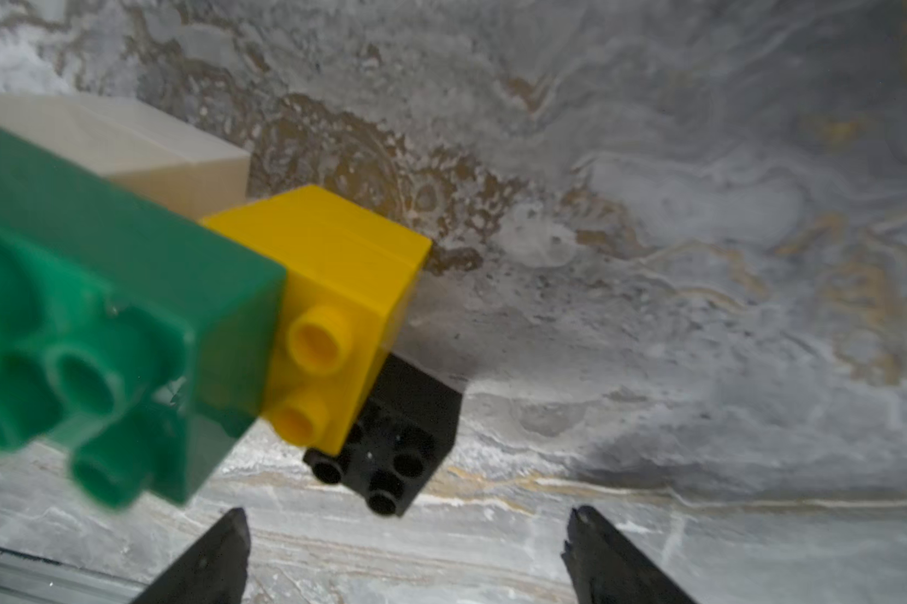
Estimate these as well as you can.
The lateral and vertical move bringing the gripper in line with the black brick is 0.2 inches to the left and 0.9 inches up.
